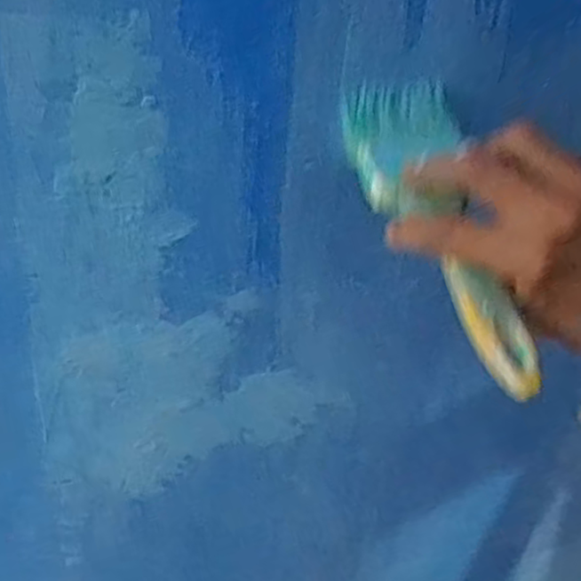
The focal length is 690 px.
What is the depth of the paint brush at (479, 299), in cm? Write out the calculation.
Opposite edges: (378, 85), (518, 402)
Real size across the view ≈ 18.3 cm
Size in pixels = √((518 − 378)² + (402 − 85)²) = 347 px
Depth = focal length × real size ÷ size in pixels = 690 × 18.3 ÷ 347 = 36.4 cm
